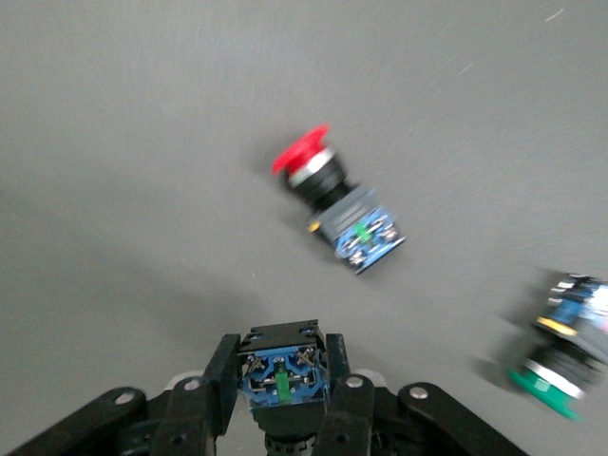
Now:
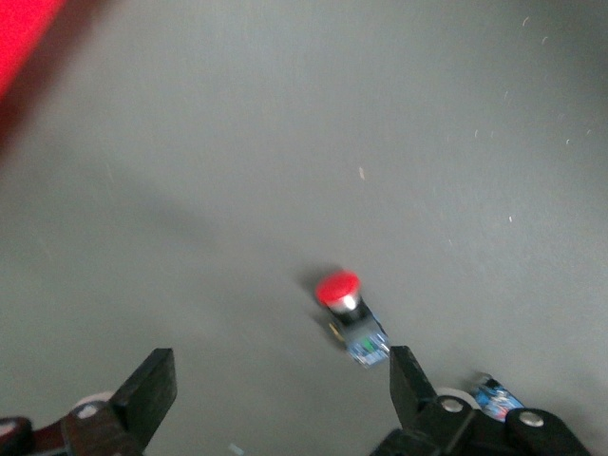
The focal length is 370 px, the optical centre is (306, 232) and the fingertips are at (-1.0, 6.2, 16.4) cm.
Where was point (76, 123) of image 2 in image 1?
out of view
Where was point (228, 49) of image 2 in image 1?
out of view
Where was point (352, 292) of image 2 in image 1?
[320, 145]
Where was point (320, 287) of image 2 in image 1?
[278, 160]
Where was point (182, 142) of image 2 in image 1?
out of view
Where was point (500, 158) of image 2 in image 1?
out of view
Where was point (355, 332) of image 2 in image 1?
[340, 216]
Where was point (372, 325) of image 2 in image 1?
[364, 200]
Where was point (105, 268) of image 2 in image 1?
out of view
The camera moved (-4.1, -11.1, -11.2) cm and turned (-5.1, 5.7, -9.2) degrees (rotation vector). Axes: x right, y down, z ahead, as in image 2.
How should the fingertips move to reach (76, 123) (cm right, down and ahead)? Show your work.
Same point in image 1: out of view, so can't triangulate
Depth by eye ≈ 29.1 cm
Right of the camera ≈ -18.4 cm
Down from the camera ≈ -8.7 cm
Offset = (right, down, depth) - fingertips = (-18.4, -8.7, 29.1) - (-1.0, 6.2, 16.4) = (-17.4, -14.9, 12.7) cm
If I closed now, would that point be between the fingertips? no
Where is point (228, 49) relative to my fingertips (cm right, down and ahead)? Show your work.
Same point in image 1: out of view, so can't triangulate
Depth by eye ≈ 28.8 cm
Right of the camera = (x - centre x) * depth / focal length = (228 - 306) * 28.8 / 370 = -6.1 cm
Down from the camera = (y - centre y) * depth / focal length = (49 - 232) * 28.8 / 370 = -14.2 cm
Offset = (right, down, depth) - fingertips = (-6.1, -14.2, 28.8) - (-1.0, 6.2, 16.4) = (-5.1, -20.4, 12.4) cm
If I closed now, would that point be between the fingertips? no
